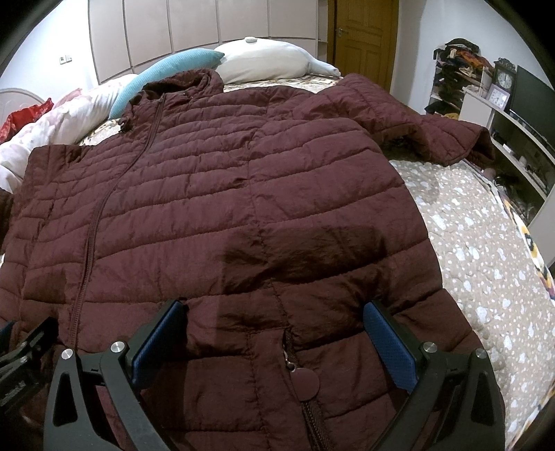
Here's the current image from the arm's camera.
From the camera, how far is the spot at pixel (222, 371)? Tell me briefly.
The spot at pixel (222, 371) sits 8.4 centimeters from the camera.
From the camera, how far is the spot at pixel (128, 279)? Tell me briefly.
The spot at pixel (128, 279) sits 11.0 centimeters from the camera.
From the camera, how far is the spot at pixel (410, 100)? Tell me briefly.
The spot at pixel (410, 100) sits 184.5 centimeters from the camera.
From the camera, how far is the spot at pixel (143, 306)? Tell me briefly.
The spot at pixel (143, 306) sits 10.1 centimeters from the camera.
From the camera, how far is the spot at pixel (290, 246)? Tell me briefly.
The spot at pixel (290, 246) sits 11.3 centimeters from the camera.
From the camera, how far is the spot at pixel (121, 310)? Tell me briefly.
The spot at pixel (121, 310) sits 9.8 centimeters from the camera.
